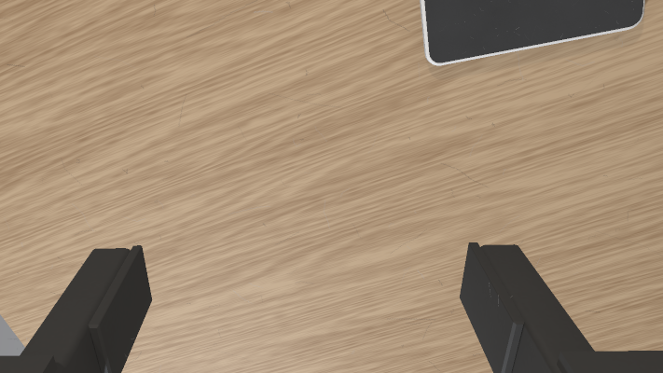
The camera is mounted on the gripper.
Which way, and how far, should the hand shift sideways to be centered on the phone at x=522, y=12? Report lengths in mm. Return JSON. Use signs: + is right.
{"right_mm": 144}

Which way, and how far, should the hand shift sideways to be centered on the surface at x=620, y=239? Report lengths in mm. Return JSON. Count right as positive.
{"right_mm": 255}

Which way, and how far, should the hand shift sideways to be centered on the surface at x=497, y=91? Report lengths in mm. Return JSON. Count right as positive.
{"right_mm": 139}

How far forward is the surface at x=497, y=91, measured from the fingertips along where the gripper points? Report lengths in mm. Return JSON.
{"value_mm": 241}

